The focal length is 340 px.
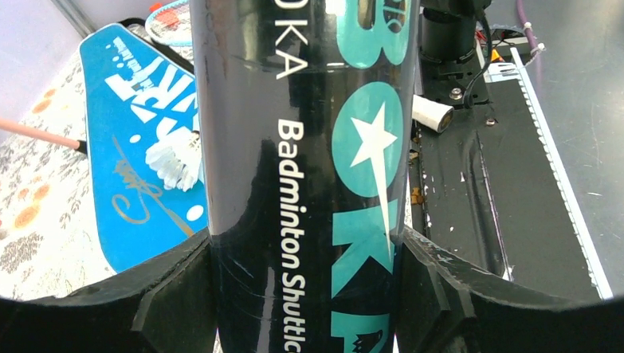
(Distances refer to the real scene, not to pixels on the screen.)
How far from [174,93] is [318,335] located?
534 mm

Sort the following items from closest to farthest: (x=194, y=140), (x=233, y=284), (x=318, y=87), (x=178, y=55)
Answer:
(x=318, y=87), (x=233, y=284), (x=194, y=140), (x=178, y=55)

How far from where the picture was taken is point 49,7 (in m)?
0.752

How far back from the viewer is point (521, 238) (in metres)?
0.291

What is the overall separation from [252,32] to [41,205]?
56.1 centimetres

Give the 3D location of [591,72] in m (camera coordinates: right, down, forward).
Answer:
(0.313, -0.116, 0.378)

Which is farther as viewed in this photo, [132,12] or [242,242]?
[132,12]

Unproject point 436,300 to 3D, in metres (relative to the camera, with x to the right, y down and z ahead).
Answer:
(0.032, 0.032, 0.087)

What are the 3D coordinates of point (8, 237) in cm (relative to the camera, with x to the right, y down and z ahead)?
(-41.2, 8.3, 46.4)

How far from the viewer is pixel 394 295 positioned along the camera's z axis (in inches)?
4.13

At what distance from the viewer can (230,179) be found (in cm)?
8.8

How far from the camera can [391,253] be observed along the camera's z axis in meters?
0.099

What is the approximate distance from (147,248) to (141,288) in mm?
331

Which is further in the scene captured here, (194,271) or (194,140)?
(194,140)

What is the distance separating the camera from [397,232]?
9.9cm

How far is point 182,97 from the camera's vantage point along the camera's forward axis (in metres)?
0.535

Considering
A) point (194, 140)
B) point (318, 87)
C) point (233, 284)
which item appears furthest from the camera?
point (194, 140)

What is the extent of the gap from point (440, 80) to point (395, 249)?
36.8 cm

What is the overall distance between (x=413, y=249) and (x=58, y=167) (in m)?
0.602

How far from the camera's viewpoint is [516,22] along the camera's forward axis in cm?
45.8

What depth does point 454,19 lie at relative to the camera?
38.2 cm

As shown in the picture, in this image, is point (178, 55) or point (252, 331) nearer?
point (252, 331)

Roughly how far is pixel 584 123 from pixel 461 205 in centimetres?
15.7
